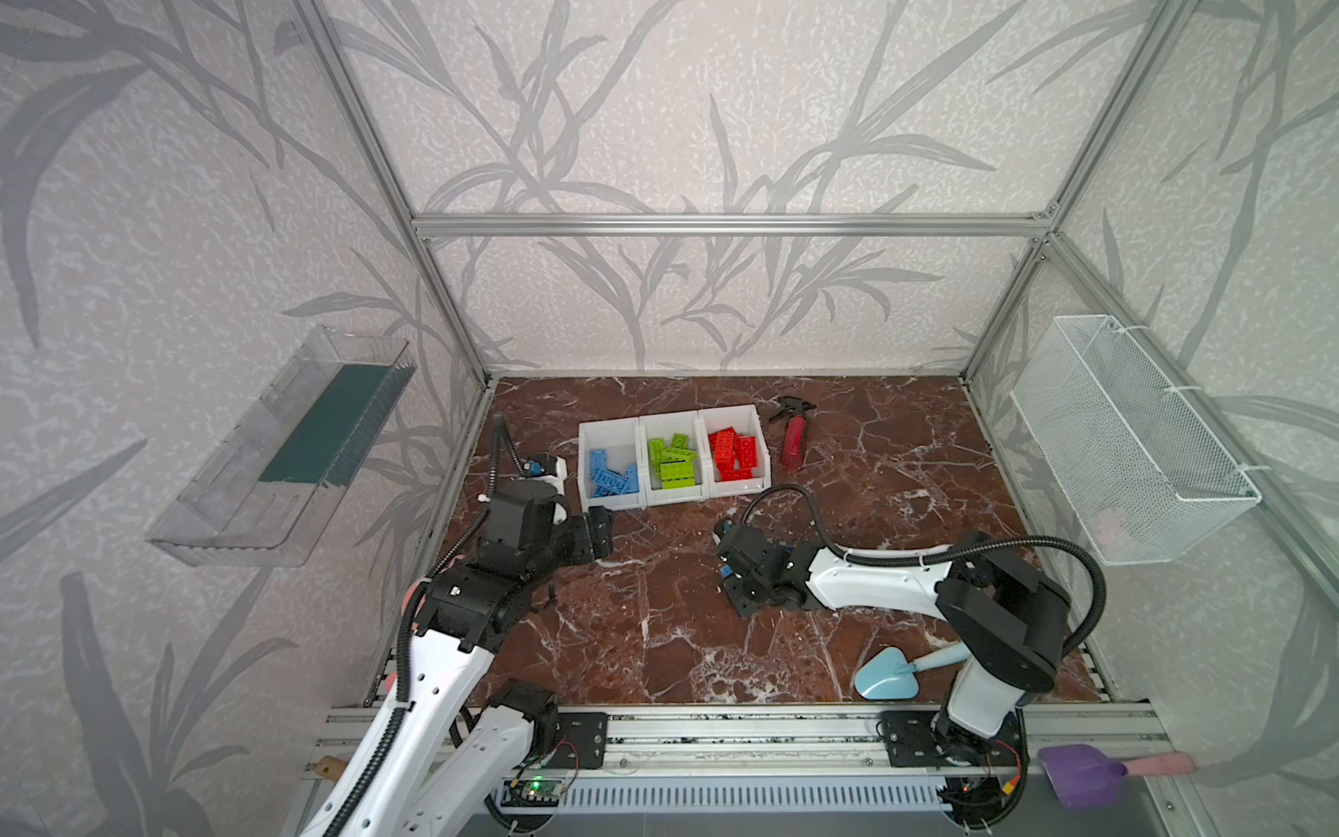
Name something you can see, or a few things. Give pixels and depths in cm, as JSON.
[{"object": "aluminium front rail", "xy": [835, 754], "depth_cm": 74.3}, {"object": "red spray bottle", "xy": [795, 430], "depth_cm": 107.7}]
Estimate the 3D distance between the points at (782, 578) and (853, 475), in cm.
46.1
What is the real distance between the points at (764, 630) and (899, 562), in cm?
38.5
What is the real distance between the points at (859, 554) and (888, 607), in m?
0.062
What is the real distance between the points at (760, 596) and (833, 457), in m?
0.425
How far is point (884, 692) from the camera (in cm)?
79.1
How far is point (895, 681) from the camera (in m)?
0.791
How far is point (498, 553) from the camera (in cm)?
52.7
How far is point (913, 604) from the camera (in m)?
0.527
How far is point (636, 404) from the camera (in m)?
1.181
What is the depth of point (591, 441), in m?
1.058
